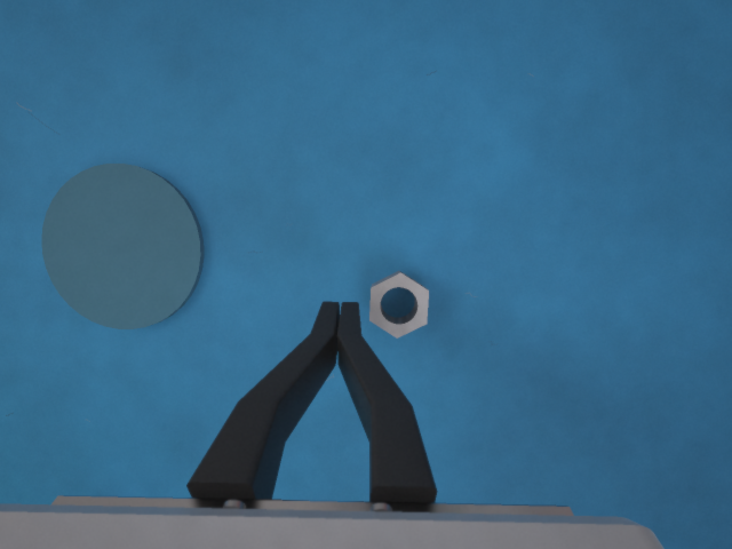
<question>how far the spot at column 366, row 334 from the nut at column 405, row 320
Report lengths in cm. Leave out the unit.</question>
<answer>2.8</answer>
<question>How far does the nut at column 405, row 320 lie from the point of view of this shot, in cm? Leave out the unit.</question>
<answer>18.2</answer>
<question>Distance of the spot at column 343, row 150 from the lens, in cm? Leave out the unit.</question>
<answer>18.7</answer>
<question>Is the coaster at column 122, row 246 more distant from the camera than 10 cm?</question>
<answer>Yes</answer>
